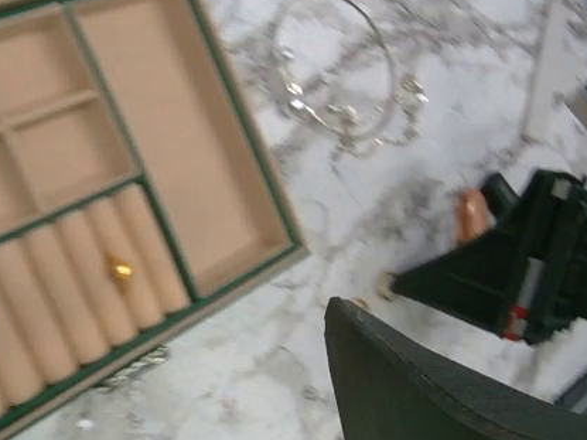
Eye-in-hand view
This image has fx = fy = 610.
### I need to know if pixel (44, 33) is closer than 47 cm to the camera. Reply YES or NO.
YES

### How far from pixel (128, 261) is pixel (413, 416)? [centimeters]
19.5 cm

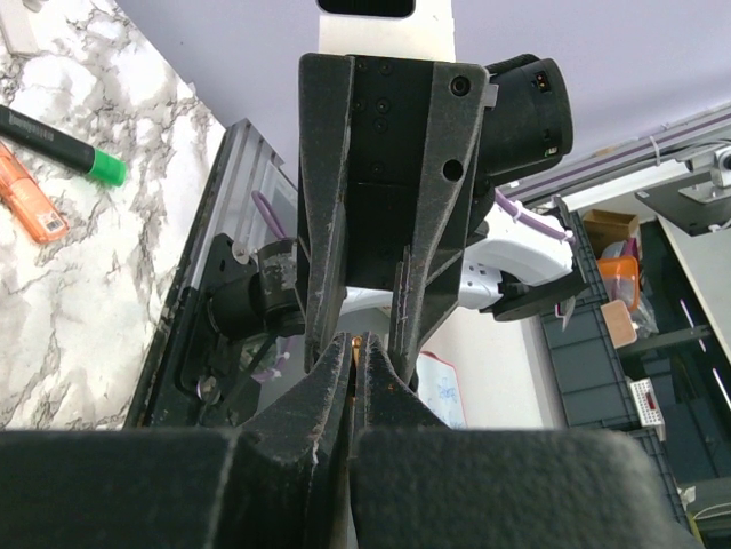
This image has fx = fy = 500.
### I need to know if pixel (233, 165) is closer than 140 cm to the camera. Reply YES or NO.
YES

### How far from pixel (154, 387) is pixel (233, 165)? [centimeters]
32.5 cm

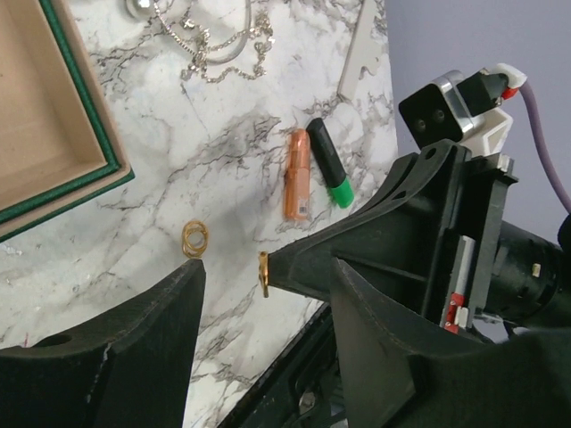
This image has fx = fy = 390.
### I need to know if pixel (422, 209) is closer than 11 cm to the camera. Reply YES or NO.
NO

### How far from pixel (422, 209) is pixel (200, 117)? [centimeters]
16.3 cm

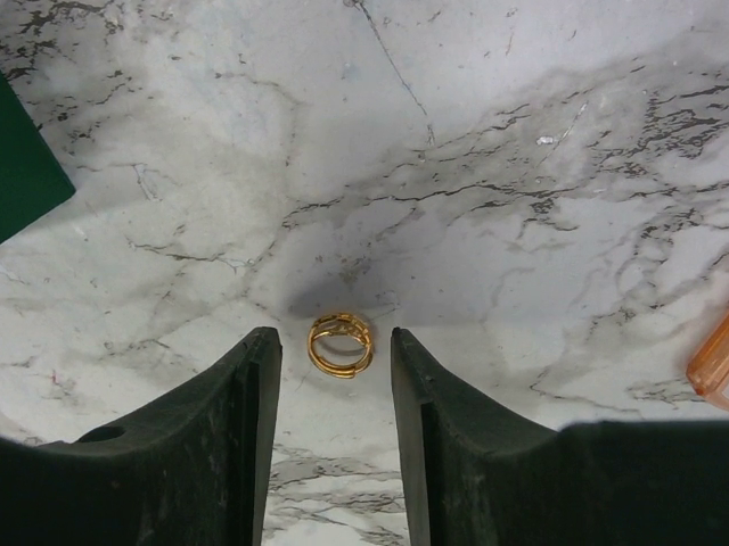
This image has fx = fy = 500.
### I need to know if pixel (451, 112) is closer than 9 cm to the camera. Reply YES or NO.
NO

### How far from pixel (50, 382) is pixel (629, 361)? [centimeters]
20.9 cm

